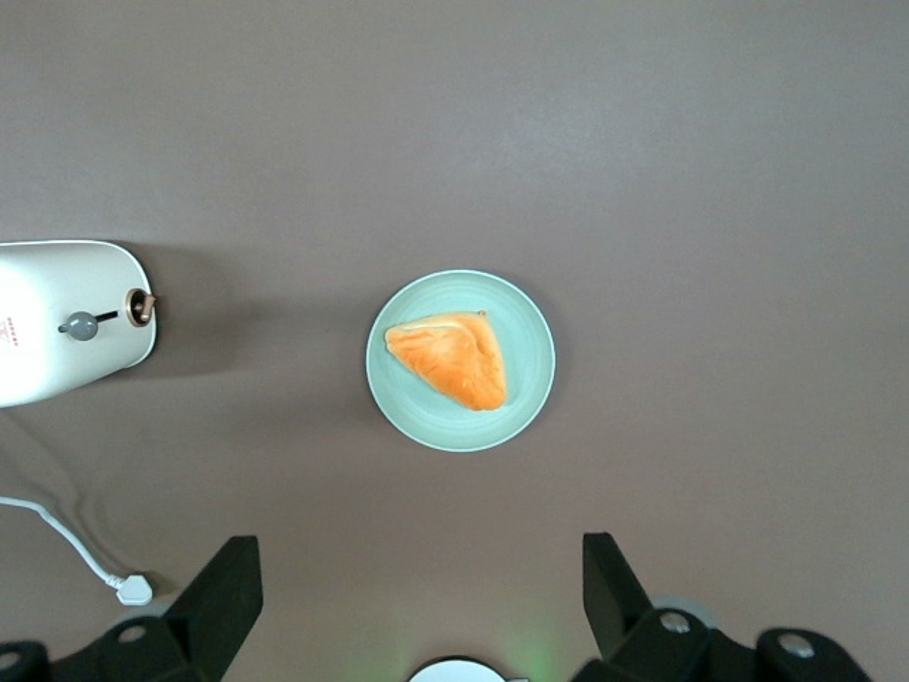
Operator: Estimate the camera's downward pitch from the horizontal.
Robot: about 77 deg
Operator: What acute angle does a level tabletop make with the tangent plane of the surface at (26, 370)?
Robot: about 10 deg
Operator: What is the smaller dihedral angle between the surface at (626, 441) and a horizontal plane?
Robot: about 0 deg
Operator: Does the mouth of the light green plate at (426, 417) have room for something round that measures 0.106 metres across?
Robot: yes
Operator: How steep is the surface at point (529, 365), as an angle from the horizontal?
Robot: about 10 deg
